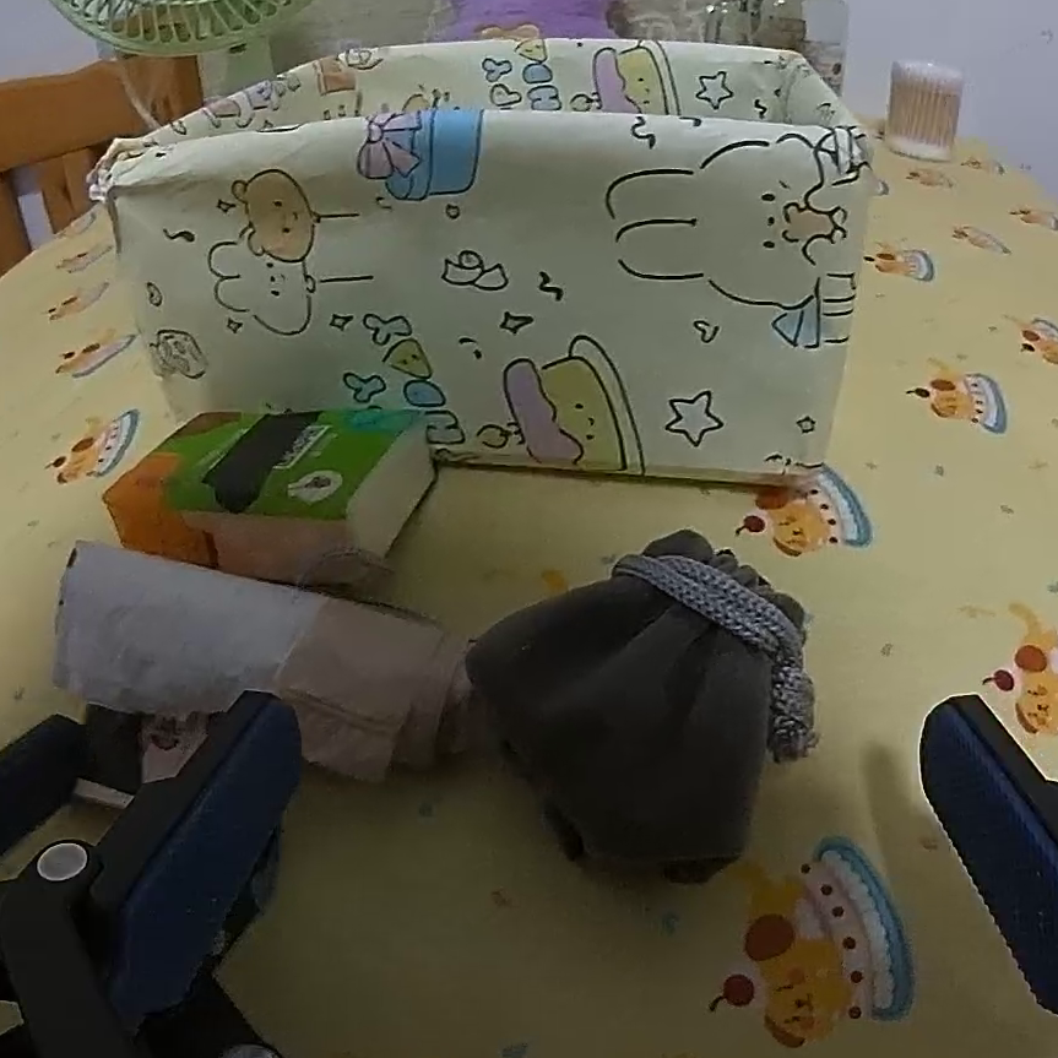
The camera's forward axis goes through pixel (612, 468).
**Question:** Please state where the dark grey drawstring pouch is relative to the camera as three numbers (x, y, z) in cm, using axes x right, y down, z forward.
**Answer:** (0.6, 3.3, 11.6)

**Question:** Give the 3D coordinates of the jar relative to the camera origin, in cm, with the axis convention x right, y down, z forward.
**Answer:** (12.3, -33.2, 43.3)

